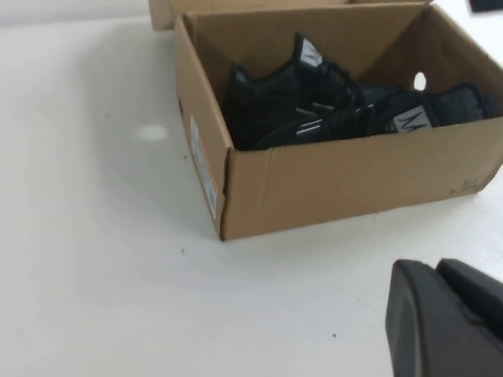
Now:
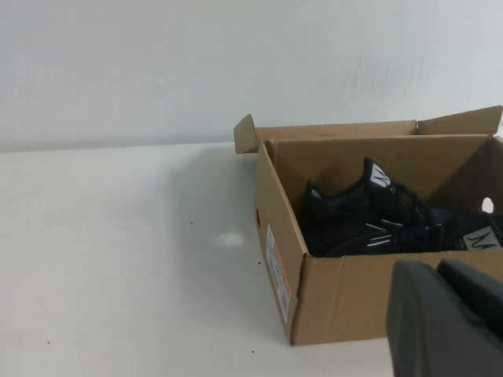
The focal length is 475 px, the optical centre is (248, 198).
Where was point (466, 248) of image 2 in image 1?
[396, 130]
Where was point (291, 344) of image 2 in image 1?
[222, 239]
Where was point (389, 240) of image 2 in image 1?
[319, 126]
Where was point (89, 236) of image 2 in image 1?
out of view
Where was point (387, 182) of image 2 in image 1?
[319, 61]
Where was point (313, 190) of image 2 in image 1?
[238, 73]
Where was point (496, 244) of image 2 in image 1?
[426, 124]
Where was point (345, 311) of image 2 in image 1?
[274, 204]
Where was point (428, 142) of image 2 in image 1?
[362, 12]
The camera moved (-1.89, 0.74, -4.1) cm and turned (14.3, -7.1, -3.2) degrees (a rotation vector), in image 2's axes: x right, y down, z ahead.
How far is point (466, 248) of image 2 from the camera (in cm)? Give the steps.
Same point in image 1: (396, 130)
Lens distortion: small
Without the rotation = (396, 130) rotated by (-14.3, 7.1, 3.2) degrees = (464, 259)
Shift in y = 259 - 248 = 11 px
Pixels from centre = 259 - 198 = 61 px
Depth = (focal length * move down - pixels from centre * move ahead) / shift = (475 * 0.74 - 61 * (-4.1)) / 11 = (351.5 - (-250.1)) / 11 = 601.6 / 11 = 54.7 cm
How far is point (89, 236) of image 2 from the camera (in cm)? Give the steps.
Same point in image 1: out of view, so can't triangulate
Depth ~ 62.0 cm
